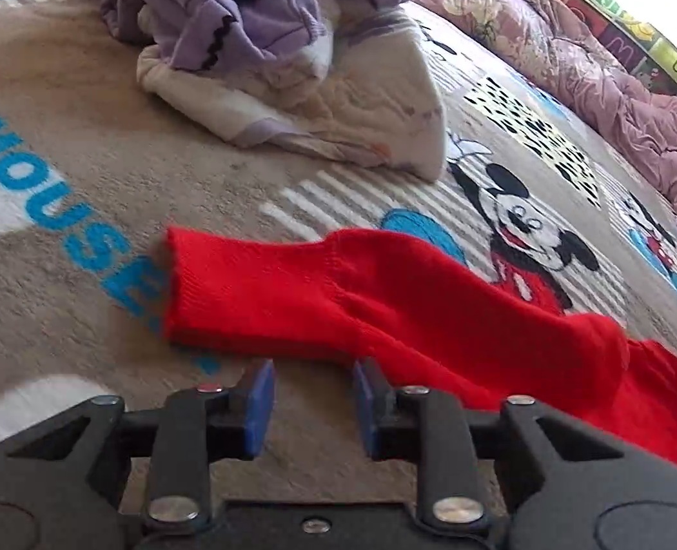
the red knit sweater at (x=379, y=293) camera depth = 25 cm
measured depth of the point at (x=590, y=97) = 117 cm
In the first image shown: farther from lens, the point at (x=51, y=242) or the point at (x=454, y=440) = The point at (x=51, y=242)
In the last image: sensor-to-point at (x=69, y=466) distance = 7 cm
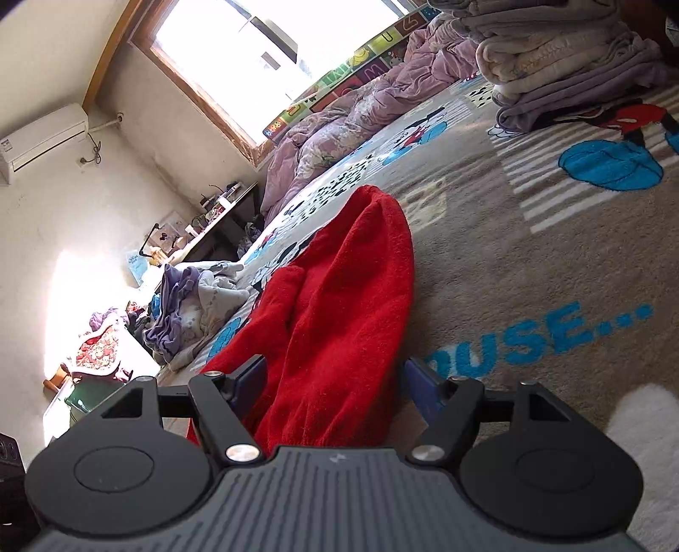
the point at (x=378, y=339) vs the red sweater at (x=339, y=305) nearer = The point at (x=378, y=339)
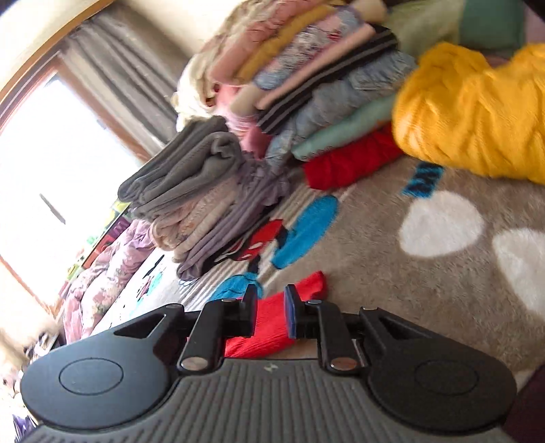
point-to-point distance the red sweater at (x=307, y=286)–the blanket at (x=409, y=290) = 8 cm
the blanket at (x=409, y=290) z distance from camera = 13 cm
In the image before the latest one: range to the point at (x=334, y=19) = 134 cm
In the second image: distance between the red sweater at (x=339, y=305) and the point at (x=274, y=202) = 167 cm
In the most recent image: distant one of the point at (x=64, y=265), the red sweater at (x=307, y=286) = The point at (x=64, y=265)
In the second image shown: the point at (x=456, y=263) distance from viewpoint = 25 cm
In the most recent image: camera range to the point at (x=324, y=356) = 6 cm
